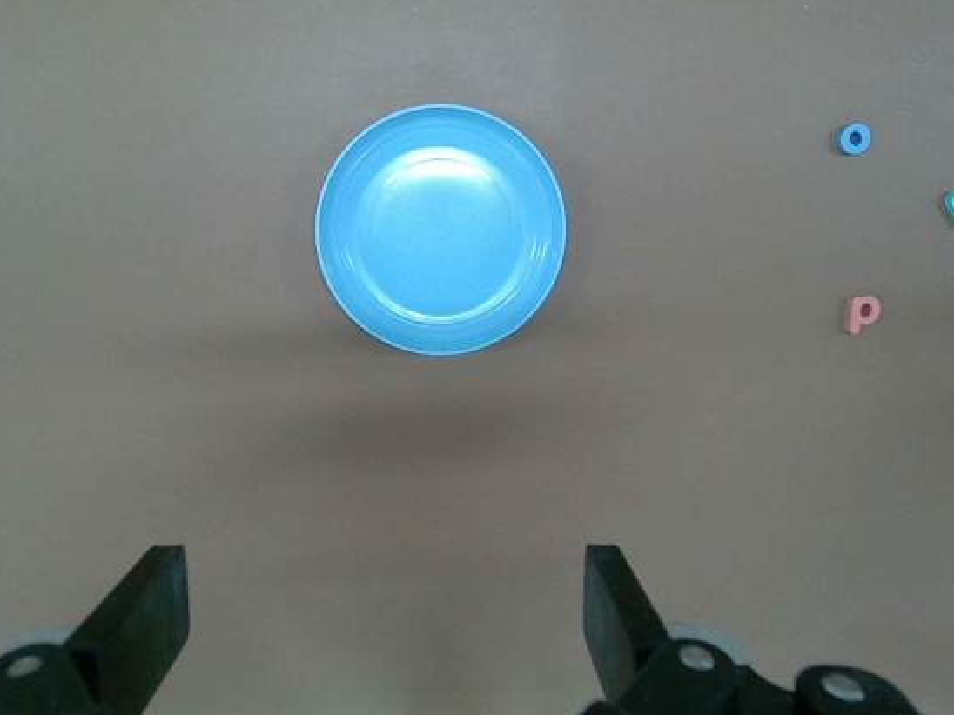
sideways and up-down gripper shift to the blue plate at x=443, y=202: 0.02 m right, 0.11 m up
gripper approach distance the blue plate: 0.39 m
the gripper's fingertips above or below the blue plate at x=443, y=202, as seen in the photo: below
